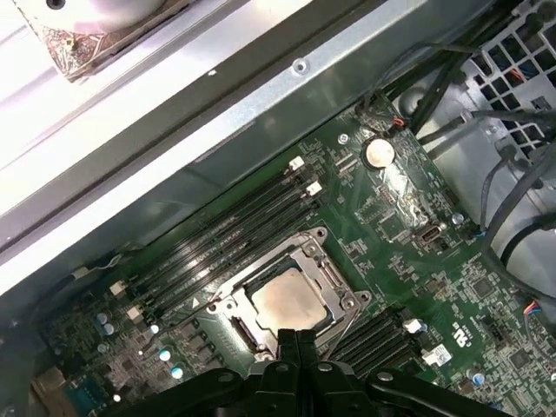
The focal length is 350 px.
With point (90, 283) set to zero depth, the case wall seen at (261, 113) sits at -14cm.
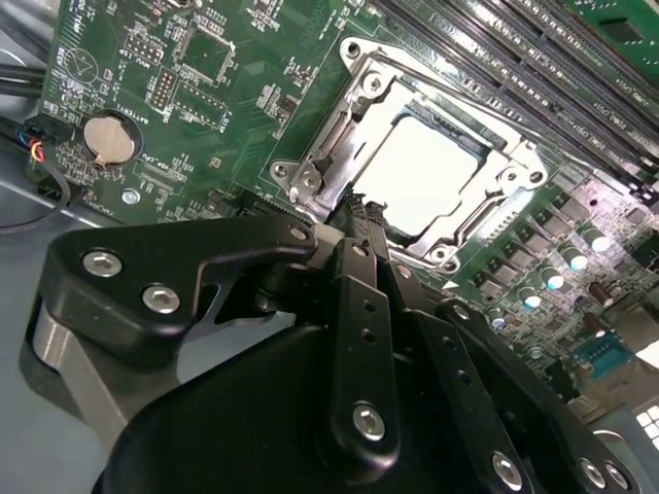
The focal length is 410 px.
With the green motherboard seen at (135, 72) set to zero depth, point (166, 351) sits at -9cm.
